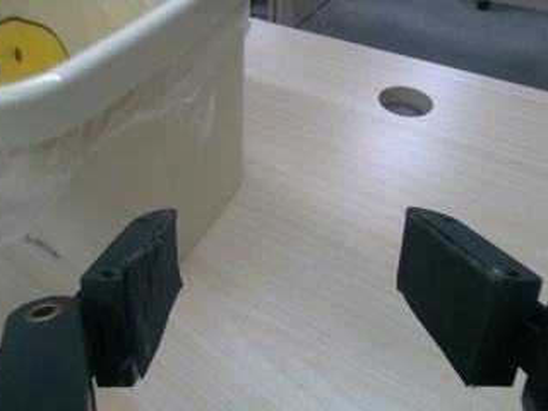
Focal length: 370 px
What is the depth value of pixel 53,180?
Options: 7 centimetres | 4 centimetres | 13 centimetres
13 centimetres

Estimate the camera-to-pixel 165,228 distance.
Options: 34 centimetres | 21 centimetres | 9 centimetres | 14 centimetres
9 centimetres

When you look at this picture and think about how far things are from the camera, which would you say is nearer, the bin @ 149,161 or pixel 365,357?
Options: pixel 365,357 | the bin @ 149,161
the bin @ 149,161

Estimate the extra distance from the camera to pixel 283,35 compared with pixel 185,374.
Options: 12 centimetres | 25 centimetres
25 centimetres

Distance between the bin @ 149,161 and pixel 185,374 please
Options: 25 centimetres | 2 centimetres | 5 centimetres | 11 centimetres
11 centimetres

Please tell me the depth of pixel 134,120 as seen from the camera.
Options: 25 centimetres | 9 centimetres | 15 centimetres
15 centimetres

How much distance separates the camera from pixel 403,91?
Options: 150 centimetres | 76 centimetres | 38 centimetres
38 centimetres

